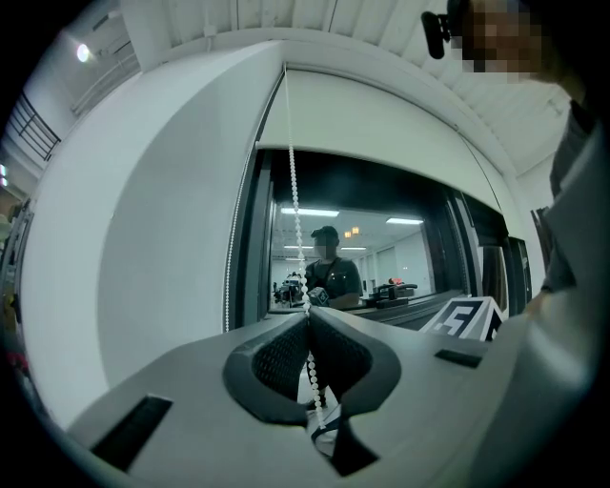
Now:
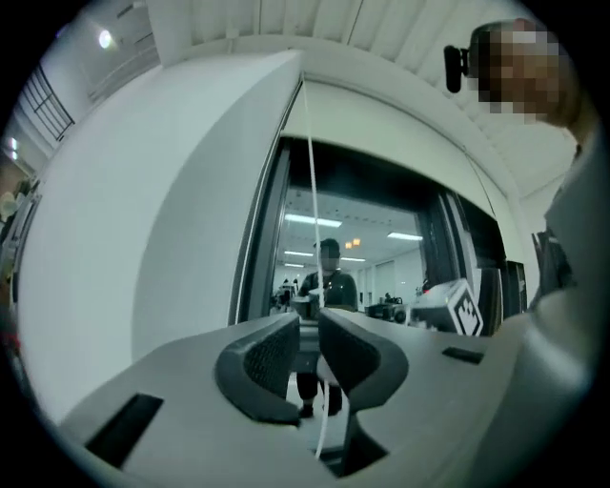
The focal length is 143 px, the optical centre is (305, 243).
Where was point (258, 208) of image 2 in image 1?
[245, 200]
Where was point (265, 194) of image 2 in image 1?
[252, 186]
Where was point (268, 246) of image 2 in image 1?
[259, 239]
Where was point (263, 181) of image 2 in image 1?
[248, 172]
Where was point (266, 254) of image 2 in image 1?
[257, 247]
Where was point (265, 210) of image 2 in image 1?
[253, 201]
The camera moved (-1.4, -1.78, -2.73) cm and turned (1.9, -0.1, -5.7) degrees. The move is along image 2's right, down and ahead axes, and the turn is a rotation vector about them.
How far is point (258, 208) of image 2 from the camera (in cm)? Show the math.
Match in image 1: (245, 200)
Lens distortion: small
Without the rotation = (245, 200) rotated by (-1.9, 0.1, 5.7) degrees = (250, 199)
Disparity in y = 199 - 208 = -9 px, too small to triangulate
Depth ≈ 36.6 cm
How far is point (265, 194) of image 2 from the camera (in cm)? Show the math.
Match in image 1: (252, 186)
Lens distortion: small
Without the rotation = (252, 186) rotated by (-1.9, 0.1, 5.7) degrees = (259, 187)
Disparity in y = 187 - 194 = -7 px, too small to triangulate
Depth ≈ 40.4 cm
